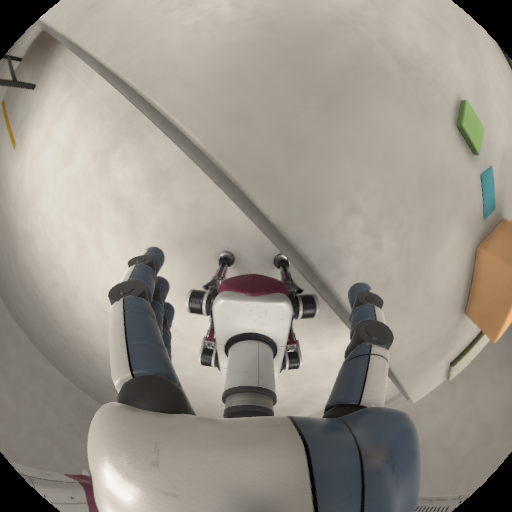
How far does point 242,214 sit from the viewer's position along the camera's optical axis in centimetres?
102.6

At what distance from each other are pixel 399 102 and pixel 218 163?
0.30 metres

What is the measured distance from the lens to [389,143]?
0.20 m

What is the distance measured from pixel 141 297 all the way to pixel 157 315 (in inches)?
1.24

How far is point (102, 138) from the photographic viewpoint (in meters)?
0.81

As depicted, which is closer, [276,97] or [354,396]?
[354,396]

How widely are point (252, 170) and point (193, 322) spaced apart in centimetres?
133.1

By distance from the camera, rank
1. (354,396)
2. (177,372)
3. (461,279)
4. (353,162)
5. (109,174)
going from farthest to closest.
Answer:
(177,372) → (109,174) → (461,279) → (353,162) → (354,396)

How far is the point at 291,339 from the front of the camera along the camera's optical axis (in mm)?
864

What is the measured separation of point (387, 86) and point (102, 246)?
1619mm

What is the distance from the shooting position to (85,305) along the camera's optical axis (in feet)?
4.36

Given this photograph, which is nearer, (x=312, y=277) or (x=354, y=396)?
(x=354, y=396)

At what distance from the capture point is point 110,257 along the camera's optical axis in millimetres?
1129

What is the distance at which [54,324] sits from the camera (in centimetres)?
153.5

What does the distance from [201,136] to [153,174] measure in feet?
3.07

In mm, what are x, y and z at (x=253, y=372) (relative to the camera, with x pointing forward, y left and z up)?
(488, 7, -334)

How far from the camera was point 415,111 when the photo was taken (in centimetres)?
17.4

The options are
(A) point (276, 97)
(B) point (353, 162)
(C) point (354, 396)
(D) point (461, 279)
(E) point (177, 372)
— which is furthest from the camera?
(E) point (177, 372)

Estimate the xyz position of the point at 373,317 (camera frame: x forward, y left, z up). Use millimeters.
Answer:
(90, -65, -34)

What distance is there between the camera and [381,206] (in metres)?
0.24

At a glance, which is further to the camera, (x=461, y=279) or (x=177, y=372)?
(x=177, y=372)

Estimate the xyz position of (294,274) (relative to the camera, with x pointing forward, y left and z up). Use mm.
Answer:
(1165, -235, -113)

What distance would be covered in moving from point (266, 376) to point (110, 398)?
4.21m
